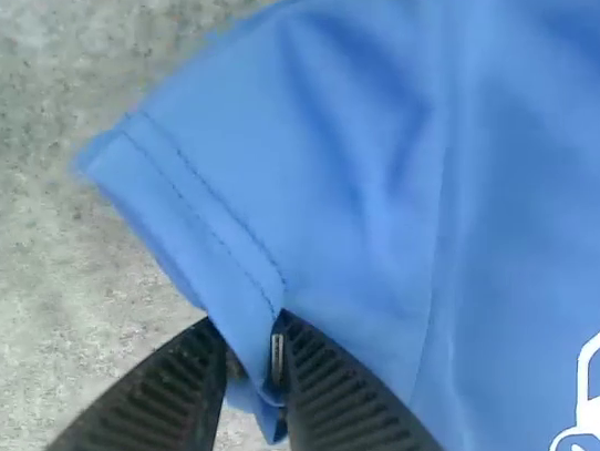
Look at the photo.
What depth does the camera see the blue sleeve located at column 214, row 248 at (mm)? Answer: Roughly 130 mm.
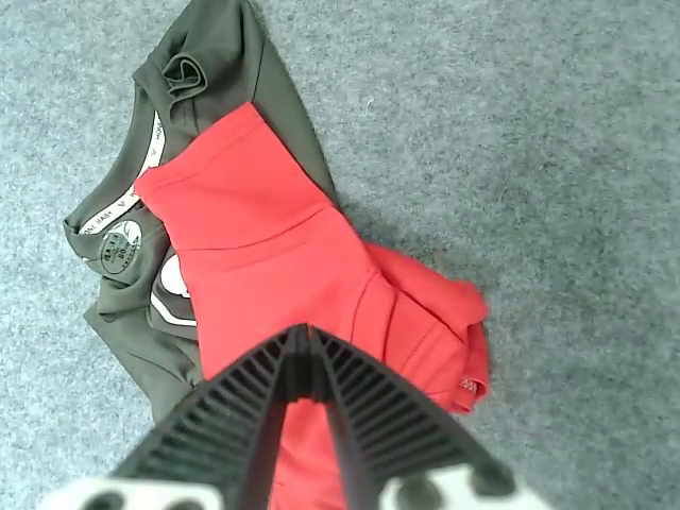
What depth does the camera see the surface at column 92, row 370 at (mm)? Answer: Roughly 318 mm.
